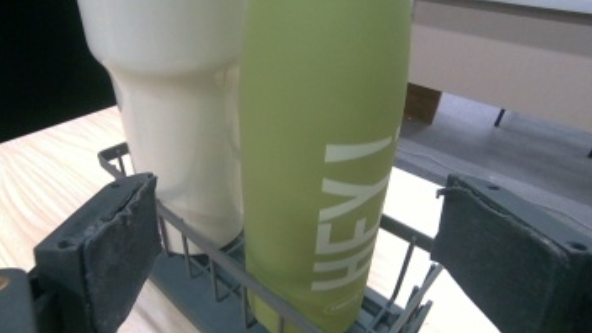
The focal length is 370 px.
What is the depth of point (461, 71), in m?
1.420
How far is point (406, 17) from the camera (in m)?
0.124
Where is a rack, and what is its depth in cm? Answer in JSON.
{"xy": [226, 323], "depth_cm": 25.2}
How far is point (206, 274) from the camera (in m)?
0.282
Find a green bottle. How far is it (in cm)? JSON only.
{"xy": [327, 26], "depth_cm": 11.4}
